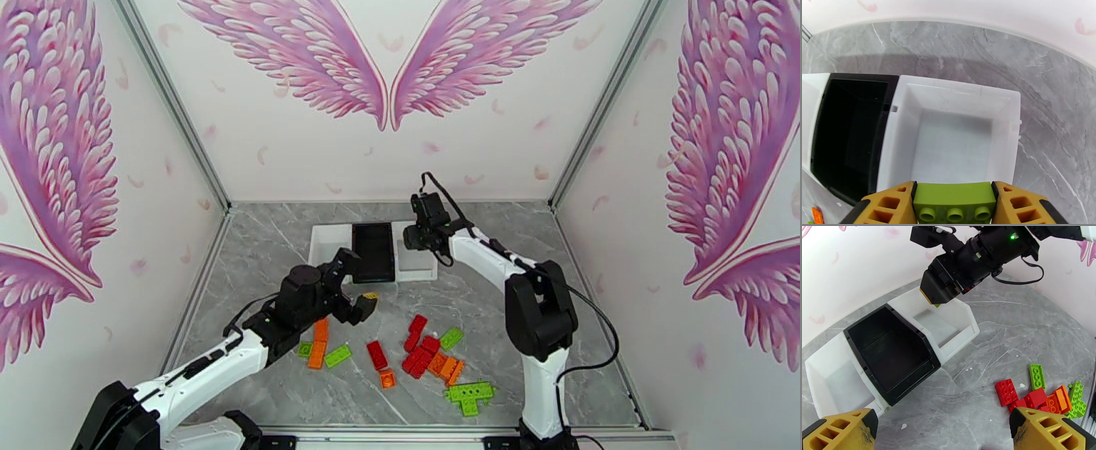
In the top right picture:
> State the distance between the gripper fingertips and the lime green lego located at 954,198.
1.8 centimetres
